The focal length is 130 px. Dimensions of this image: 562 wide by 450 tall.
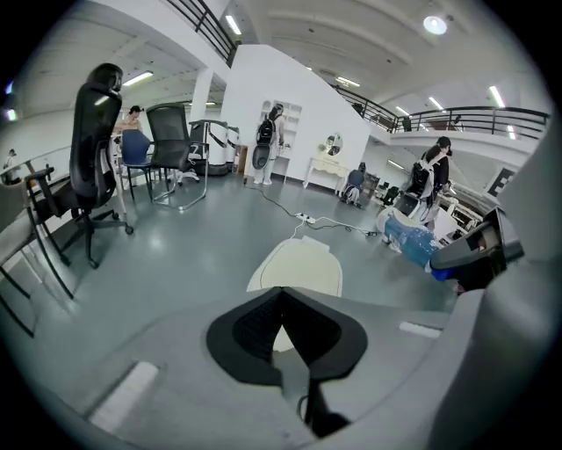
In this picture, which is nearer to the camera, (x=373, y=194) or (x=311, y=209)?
(x=311, y=209)

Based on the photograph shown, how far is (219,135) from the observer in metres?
2.110

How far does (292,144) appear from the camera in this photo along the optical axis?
123.19 inches

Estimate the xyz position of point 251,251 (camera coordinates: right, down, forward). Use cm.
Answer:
(-20.9, 21.1, 94.8)

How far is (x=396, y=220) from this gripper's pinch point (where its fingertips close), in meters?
0.264

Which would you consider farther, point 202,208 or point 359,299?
point 202,208

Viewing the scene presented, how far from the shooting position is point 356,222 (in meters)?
1.991

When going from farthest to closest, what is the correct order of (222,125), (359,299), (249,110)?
(249,110), (222,125), (359,299)

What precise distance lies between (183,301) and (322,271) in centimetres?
67.1

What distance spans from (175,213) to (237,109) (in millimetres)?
3254

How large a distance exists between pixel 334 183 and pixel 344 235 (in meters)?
2.620

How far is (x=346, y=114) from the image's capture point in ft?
8.872

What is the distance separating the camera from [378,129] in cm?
388.6

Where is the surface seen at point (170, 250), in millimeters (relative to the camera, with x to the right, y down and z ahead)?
(-748, 192, 752)

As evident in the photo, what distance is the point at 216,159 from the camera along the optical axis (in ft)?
7.552

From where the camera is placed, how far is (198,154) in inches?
82.73

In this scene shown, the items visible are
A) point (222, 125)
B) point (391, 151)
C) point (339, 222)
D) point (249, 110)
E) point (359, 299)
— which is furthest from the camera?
point (391, 151)

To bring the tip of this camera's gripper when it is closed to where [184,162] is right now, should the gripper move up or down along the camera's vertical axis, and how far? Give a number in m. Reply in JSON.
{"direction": "up", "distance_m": 0.627}

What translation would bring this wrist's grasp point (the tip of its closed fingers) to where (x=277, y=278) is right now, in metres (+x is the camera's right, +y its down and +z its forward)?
(-0.013, 0.077, 0.190)

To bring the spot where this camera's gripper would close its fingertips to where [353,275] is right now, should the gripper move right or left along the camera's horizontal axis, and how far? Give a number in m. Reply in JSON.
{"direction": "right", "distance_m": 0.570}

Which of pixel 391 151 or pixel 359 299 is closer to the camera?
pixel 359 299

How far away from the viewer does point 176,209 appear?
1.177 m

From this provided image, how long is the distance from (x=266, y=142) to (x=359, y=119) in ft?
9.153

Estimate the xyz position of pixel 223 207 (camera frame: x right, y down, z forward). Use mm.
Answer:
(-642, -171, 1436)

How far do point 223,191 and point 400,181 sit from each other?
934.4cm

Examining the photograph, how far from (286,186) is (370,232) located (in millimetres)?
1926

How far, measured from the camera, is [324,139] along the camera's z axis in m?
3.037
